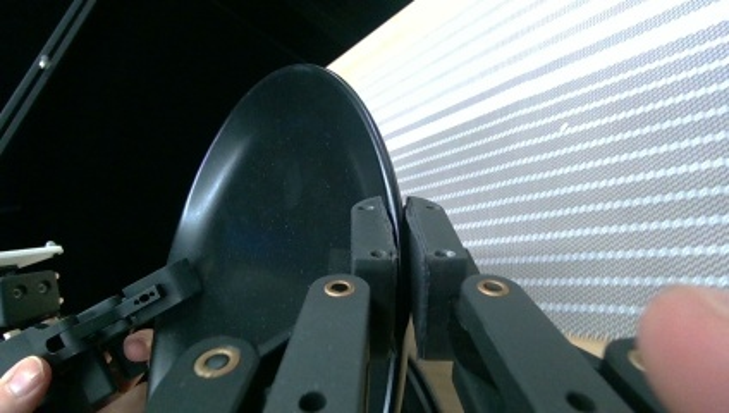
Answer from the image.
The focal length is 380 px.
[INFO] the surface at (494, 286) depth (from camera): 0.07 m
[INFO] estimated depth of the surface at (188, 119): 1.11 m
[INFO] distant one of the surface at (134, 329), the surface at (465, 319): The surface at (134, 329)
[INFO] closer: the surface at (183, 114) or the surface at (461, 384): The surface at (461, 384)
